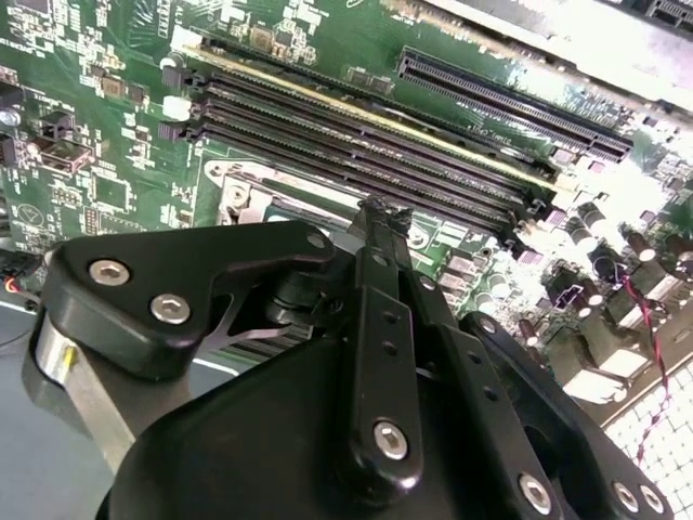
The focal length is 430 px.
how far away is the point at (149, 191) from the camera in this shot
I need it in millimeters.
approximately 194 mm
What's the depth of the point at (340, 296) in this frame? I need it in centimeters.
approximately 10.9 cm
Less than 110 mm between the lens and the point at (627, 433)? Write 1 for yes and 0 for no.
0
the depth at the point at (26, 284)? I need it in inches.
approximately 9.1 in
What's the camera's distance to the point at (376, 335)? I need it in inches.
approximately 3.3 in
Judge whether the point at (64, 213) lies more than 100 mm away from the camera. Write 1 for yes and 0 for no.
1
